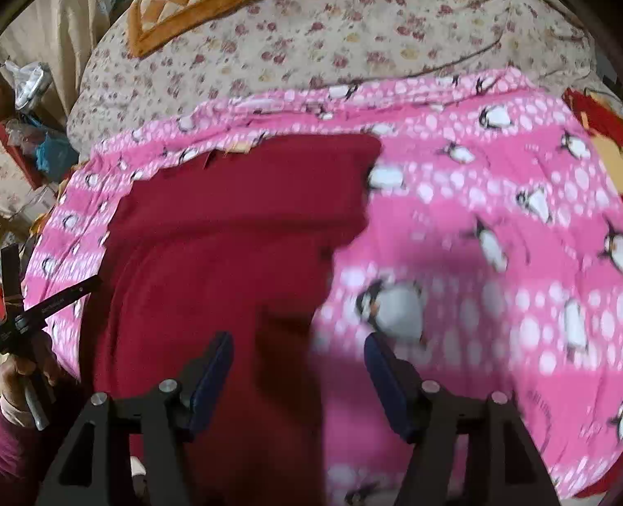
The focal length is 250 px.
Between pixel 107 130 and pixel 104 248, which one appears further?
pixel 107 130

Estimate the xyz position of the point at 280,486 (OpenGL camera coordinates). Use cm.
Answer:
(-1.8, -15.3, -11.2)

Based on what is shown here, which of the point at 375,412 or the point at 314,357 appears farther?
the point at 314,357

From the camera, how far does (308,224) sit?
0.20 meters

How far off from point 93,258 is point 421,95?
0.62 meters

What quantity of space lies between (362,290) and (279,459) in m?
0.13

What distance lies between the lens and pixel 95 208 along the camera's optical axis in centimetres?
48.6

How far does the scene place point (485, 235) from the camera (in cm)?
17.0

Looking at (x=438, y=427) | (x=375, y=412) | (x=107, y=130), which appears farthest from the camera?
(x=107, y=130)

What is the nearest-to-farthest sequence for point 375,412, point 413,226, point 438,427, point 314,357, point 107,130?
point 438,427, point 375,412, point 314,357, point 413,226, point 107,130

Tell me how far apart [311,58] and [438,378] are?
1.588 feet

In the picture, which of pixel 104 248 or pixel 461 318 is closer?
pixel 461 318

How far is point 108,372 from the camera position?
19.1cm

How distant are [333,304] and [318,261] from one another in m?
0.03

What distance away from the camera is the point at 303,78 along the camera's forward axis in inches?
14.24

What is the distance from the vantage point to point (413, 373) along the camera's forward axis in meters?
0.08

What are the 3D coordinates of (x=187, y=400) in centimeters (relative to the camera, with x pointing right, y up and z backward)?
(-3.8, -4.6, -6.2)

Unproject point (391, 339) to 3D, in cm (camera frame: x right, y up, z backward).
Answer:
(5.3, -5.5, -15.2)

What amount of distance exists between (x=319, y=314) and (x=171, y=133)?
1.710ft

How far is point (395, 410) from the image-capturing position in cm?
7.0

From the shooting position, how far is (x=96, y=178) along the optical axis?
19.67 inches

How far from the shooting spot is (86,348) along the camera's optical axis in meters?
0.22

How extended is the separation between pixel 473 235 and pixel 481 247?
1.3cm
